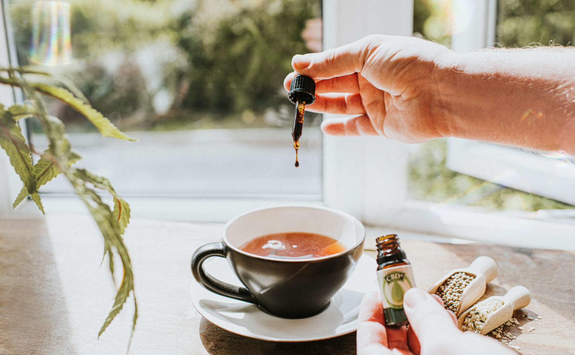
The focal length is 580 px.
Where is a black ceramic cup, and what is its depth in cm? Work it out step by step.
Position in the image: (283, 273)
Opposite edges: (191, 271), (362, 249)
Apparent span = √((362 - 191)² + (271 - 249)²) = 172 px
Physical span ≈ 13.4 cm
Distance from the camera = focal length · physical span / apparent span = 580 · 13.4 / 172 = 45.2 cm
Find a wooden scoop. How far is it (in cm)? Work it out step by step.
Position in the image: (503, 311)
Opposite edges: (460, 328), (528, 293)
Apparent span = √((528 - 460)² + (328 - 293)²) = 76 px
Physical span ≈ 6.3 cm
Distance from the camera = focal length · physical span / apparent span = 580 · 6.3 / 76 = 48.1 cm
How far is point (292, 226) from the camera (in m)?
0.542
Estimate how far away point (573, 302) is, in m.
0.511
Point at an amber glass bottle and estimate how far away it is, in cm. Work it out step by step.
Position in the image: (392, 279)
Opposite edges: (389, 234), (396, 326)
Apparent span = √((396 - 389)² + (326 - 234)²) = 92 px
Physical span ≈ 6.4 cm
Distance from the camera = focal length · physical span / apparent span = 580 · 6.4 / 92 = 40.3 cm
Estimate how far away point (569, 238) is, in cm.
68.2
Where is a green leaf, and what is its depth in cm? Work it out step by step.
Position in the image: (107, 233)
Opposite edges: (87, 170), (130, 337)
Apparent span = √((130 - 87)² + (337 - 170)²) = 172 px
Physical span ≈ 9.9 cm
Distance from the camera = focal length · physical span / apparent span = 580 · 9.9 / 172 = 33.4 cm
